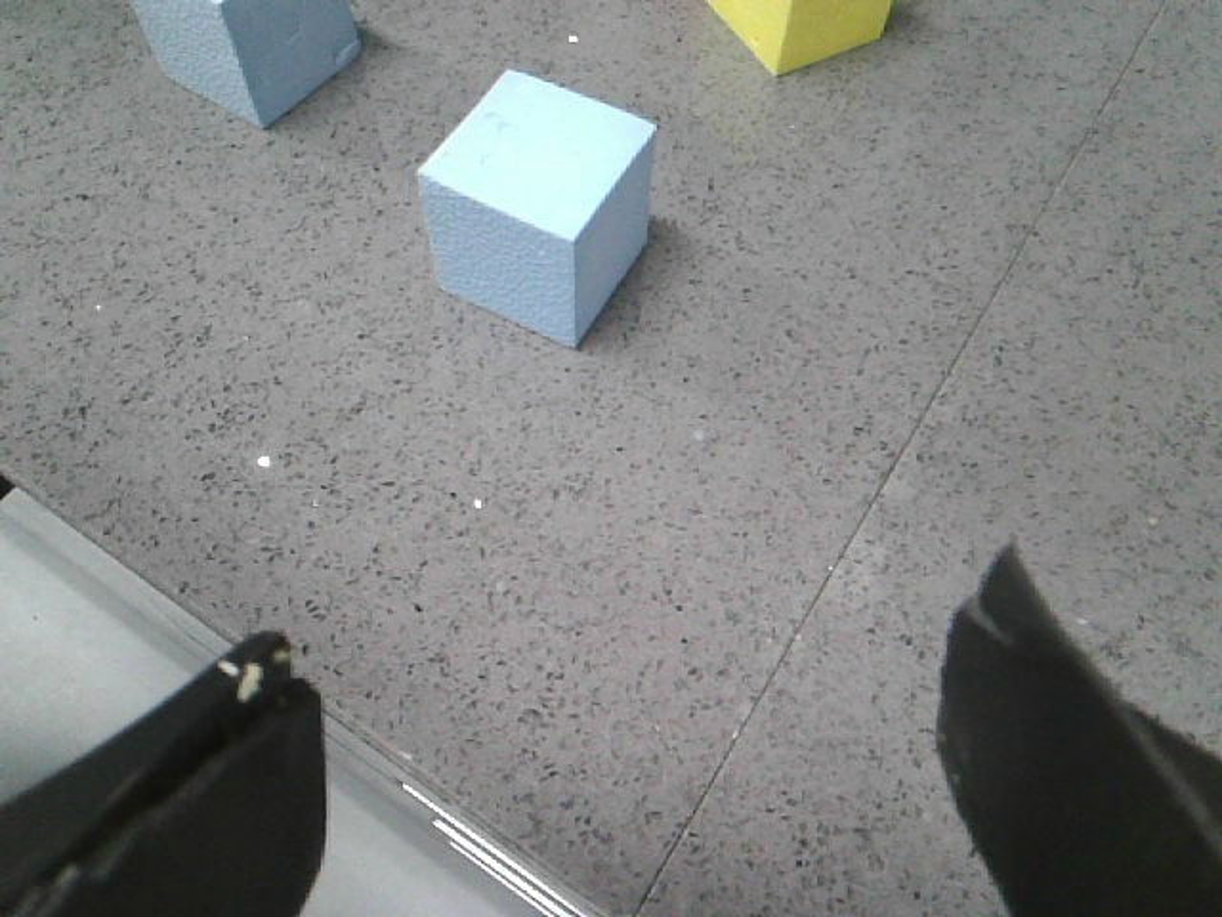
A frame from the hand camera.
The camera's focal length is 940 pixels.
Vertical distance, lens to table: 28.1 centimetres.
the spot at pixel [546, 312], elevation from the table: 1.6 centimetres.
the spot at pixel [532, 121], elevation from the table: 6.0 centimetres.
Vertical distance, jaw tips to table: 16.5 centimetres.
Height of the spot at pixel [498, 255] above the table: 3.6 centimetres.
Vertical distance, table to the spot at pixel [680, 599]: 0.0 centimetres.
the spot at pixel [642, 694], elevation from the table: 0.0 centimetres.
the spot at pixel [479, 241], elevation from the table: 3.9 centimetres.
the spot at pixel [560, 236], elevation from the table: 5.8 centimetres.
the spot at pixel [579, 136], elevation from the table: 6.0 centimetres.
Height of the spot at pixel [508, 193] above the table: 5.9 centimetres.
